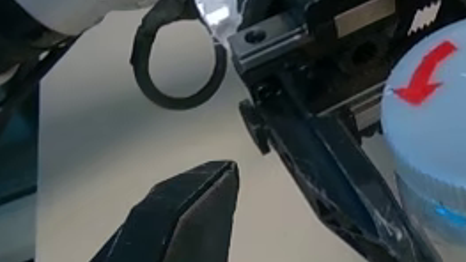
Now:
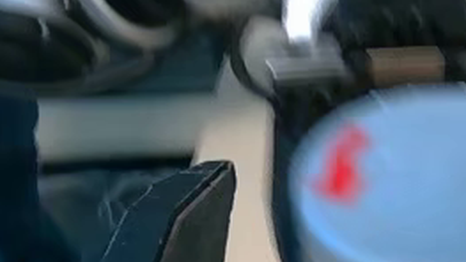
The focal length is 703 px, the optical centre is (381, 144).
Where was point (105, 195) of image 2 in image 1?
out of view
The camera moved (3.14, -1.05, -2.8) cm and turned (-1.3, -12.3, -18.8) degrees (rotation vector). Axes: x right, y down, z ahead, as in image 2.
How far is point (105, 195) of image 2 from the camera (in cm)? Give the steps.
Same point in image 1: out of view, so can't triangulate
Depth ≈ 126.2 cm
